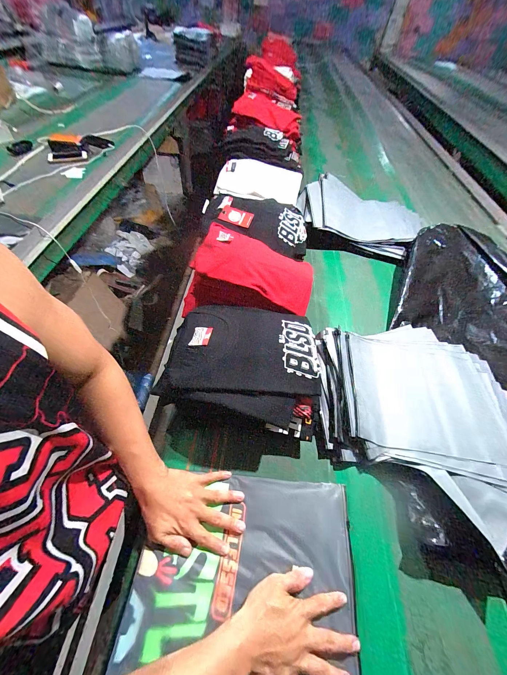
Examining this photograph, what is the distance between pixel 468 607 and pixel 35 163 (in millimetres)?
1959

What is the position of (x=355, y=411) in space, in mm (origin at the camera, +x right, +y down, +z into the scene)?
(215, 156, 534)

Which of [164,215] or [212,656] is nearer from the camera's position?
[212,656]

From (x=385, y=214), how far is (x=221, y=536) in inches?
53.56

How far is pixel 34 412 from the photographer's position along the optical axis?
0.22 metres

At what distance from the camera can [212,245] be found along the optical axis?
0.59 meters

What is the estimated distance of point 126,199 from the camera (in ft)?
7.72

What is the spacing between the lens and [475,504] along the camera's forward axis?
1.548 feet

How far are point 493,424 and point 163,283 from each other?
6.441 ft

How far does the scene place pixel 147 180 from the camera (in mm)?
2295

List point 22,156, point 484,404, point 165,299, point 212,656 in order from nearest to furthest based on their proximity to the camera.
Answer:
point 212,656, point 484,404, point 22,156, point 165,299

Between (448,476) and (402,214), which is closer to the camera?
(448,476)

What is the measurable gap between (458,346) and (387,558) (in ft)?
1.89

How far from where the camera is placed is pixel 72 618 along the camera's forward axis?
1.181ft

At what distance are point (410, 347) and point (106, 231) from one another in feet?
7.20

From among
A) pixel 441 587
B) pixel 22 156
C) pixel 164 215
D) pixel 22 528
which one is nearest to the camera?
pixel 22 528

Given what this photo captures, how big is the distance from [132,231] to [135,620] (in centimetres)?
235.1

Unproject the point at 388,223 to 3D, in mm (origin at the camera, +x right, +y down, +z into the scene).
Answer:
(645, -544, 1211)

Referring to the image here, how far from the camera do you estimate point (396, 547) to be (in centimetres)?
44.2

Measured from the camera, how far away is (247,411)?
1.477ft

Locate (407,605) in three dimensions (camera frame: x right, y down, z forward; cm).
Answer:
(24.5, 42.6, 40.2)

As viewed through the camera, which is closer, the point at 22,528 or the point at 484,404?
the point at 22,528

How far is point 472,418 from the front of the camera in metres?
0.59
